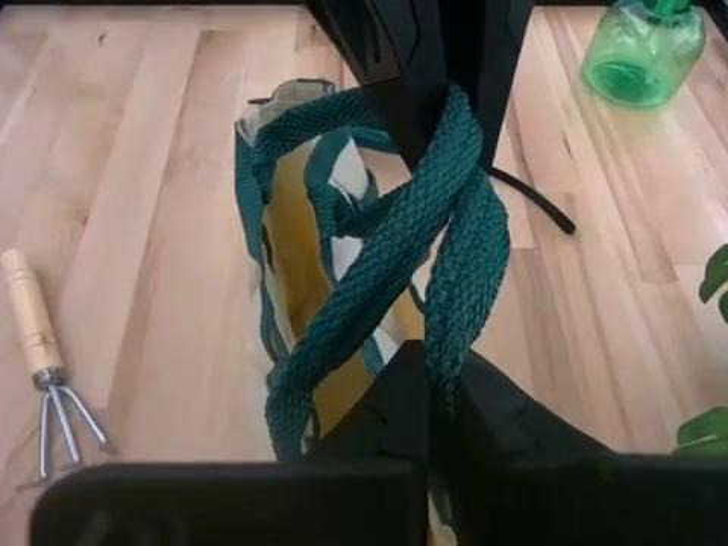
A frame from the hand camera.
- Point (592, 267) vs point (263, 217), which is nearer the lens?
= point (263, 217)
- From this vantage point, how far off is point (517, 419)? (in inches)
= 3
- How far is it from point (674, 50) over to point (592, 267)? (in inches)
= 8
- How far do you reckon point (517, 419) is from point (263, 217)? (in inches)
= 4
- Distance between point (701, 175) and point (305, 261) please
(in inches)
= 15
